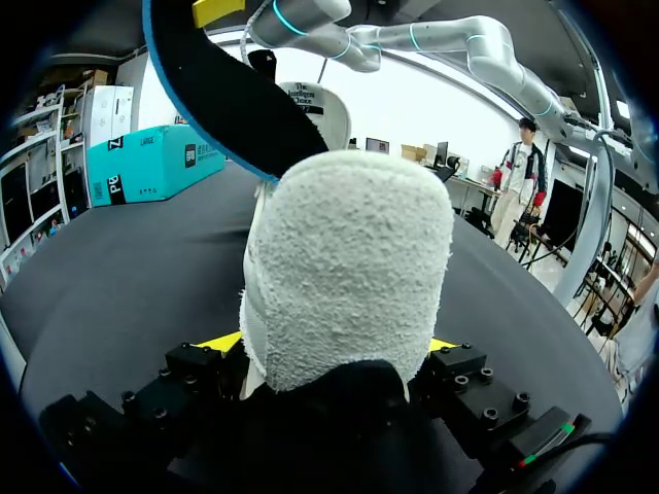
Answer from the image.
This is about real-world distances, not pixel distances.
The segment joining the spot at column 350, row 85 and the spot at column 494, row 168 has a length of 326.9 cm.
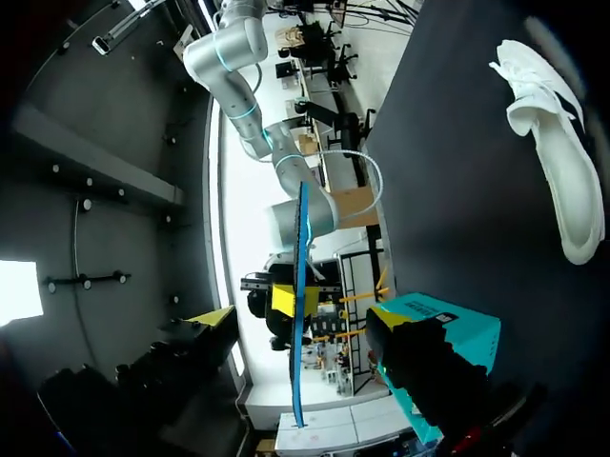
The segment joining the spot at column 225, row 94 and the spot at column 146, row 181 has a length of 242.0 cm.
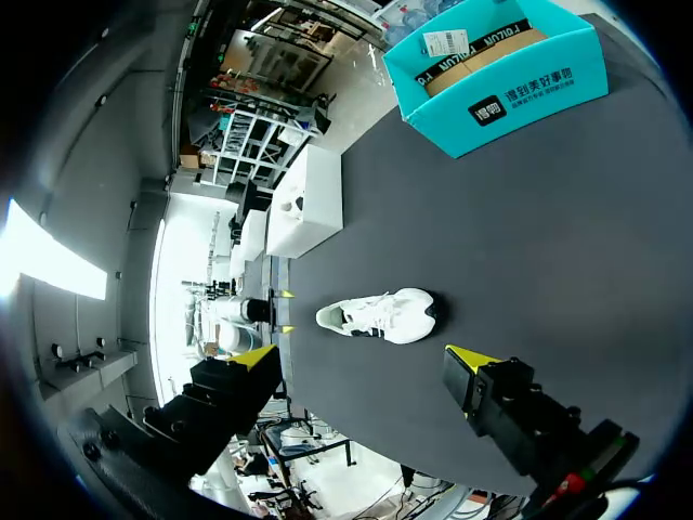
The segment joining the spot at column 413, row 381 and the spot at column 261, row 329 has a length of 130.9 cm.
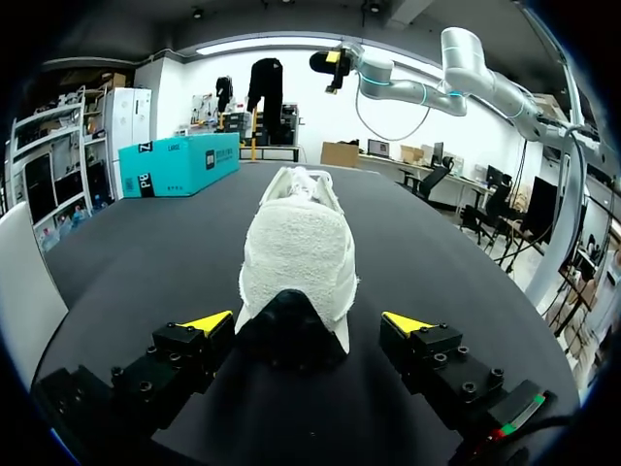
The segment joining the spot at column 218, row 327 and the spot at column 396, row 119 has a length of 359.7 cm.
